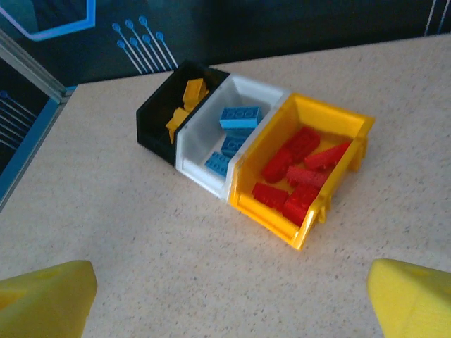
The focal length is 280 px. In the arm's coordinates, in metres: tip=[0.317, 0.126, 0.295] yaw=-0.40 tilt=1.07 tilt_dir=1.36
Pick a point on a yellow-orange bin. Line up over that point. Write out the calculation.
Yellow-orange bin: at (339, 126)
Going straight down, the gripper lands at: (308, 328)
Offset right in the image ≈ 0.084 m
Offset up in the image ≈ 0.236 m
Image right, in the arm's axes = (cos(yaw), sin(yaw)) = (cos(-0.40), sin(-0.40)) = (0.921, -0.389)
Image up, in the arm's axes = (-sin(yaw), cos(yaw)) = (0.389, 0.921)
Move = offset right * image right + offset up * image up = 0.084 * (0.921, -0.389) + 0.236 * (0.389, 0.921) = (0.169, 0.185) m
New position = tip + move = (0.317, 0.126) + (0.169, 0.185) = (0.486, 0.311) m
Distance to move = sqrt(0.169^2 + 0.185^2) = 0.251 m
Lined up already (within 0.02 m)? 0.251 >= 0.02, so no
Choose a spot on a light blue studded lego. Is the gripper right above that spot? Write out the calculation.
Light blue studded lego: at (232, 144)
Going straight down, the gripper lands at: (308, 328)
Offset right in the image ≈ -0.077 m
Offset up in the image ≈ 0.268 m
Image right, in the arm's axes = (cos(yaw), sin(yaw)) = (cos(-0.40), sin(-0.40)) = (0.921, -0.389)
Image up, in the arm's axes = (-sin(yaw), cos(yaw)) = (0.389, 0.921)
Move = offset right * image right + offset up * image up = -0.077 * (0.921, -0.389) + 0.268 * (0.389, 0.921) = (0.033, 0.277) m
New position = tip + move = (0.317, 0.126) + (0.033, 0.277) = (0.350, 0.403) m
Distance to move = sqrt(0.033^2 + 0.277^2) = 0.279 m
Lined up (within 0.02 m)? 0.279 >= 0.02, so no
